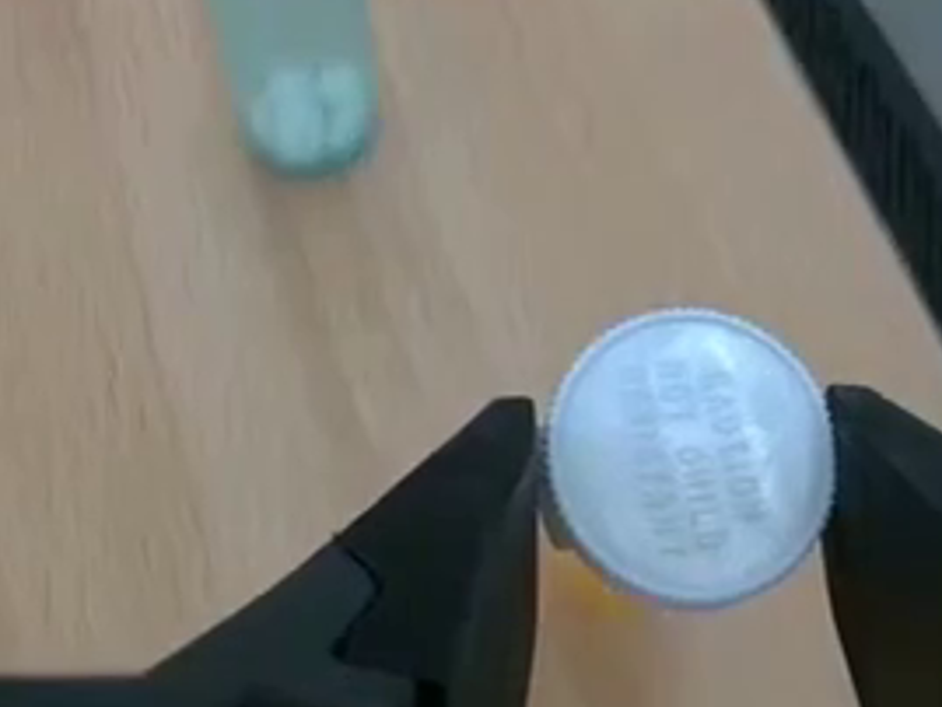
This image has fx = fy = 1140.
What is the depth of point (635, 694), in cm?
16.0
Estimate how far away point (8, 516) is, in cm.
16.1
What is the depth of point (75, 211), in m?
0.184
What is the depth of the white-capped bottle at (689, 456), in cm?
9.9
